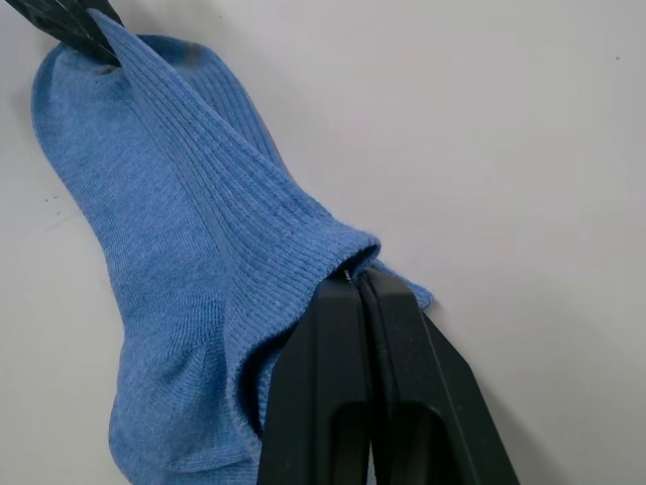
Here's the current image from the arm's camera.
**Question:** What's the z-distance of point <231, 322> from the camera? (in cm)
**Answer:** 10.6 cm

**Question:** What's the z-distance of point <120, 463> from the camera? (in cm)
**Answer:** 11.7 cm

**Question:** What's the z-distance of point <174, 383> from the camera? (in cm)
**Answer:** 11.5 cm

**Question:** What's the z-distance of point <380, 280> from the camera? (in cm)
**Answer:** 8.0 cm

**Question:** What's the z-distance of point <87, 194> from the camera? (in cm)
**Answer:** 16.7 cm

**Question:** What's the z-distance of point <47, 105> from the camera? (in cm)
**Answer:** 18.8 cm

